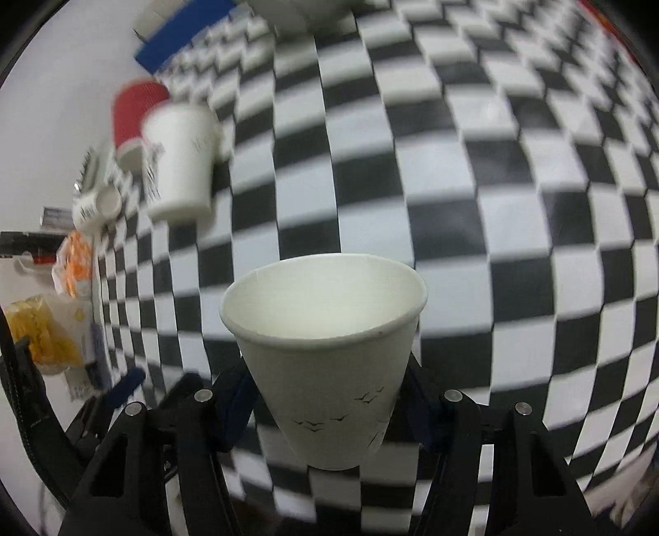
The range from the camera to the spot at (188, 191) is 16.4 centimeters.
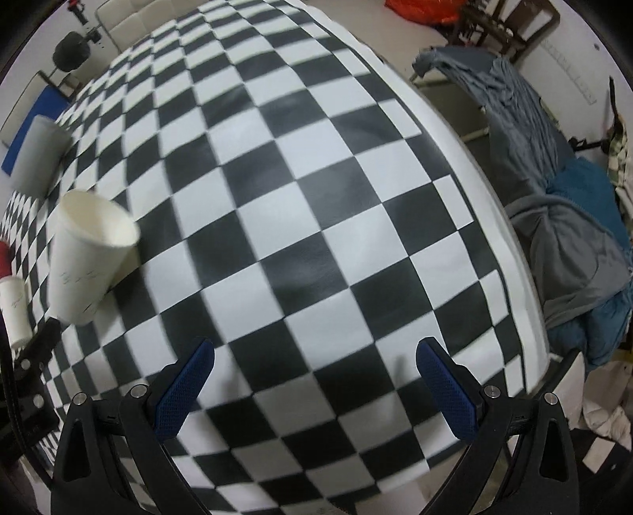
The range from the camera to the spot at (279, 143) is 13.3 centimeters.
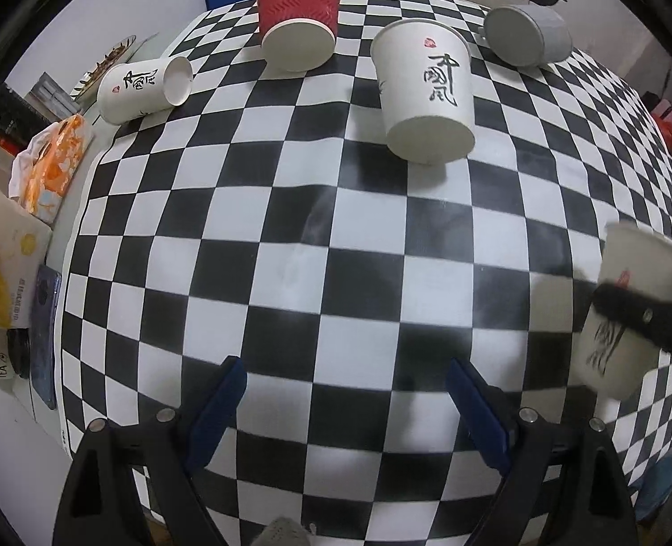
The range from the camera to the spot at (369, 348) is 15.4 centimeters.
